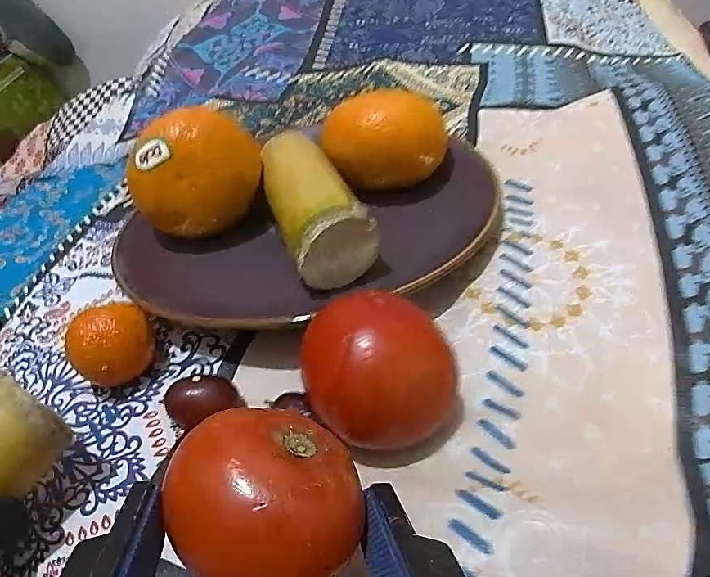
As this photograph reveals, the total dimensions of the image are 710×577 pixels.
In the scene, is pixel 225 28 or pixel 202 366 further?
pixel 225 28

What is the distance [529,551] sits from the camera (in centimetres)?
11.6

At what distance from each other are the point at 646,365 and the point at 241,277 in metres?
0.172

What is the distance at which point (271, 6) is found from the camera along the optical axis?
1.701ft

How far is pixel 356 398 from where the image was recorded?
0.136 meters

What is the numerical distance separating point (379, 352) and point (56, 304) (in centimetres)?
21.4

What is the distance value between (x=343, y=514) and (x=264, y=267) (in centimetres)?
14.6

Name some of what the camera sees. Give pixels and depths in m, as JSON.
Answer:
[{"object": "cloth", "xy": [584, 340], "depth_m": 0.169}, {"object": "plate", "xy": [469, 234], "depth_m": 0.202}, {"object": "small tangerine", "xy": [110, 344], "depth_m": 0.175}]

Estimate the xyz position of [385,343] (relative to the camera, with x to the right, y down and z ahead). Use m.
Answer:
(0.008, 0.015, 0.138)

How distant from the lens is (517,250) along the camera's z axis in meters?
0.208

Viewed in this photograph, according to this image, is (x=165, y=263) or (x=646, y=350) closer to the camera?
(x=646, y=350)

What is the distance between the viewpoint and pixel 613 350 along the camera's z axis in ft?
0.535

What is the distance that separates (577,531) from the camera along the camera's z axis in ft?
0.385

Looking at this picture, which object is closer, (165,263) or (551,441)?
(551,441)

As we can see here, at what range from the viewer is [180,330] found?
208 millimetres

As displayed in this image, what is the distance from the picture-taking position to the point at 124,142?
1.517 feet

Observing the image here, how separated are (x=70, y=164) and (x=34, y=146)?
2.038 ft

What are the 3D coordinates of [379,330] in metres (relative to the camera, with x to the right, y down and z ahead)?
(0.007, 0.011, 0.141)
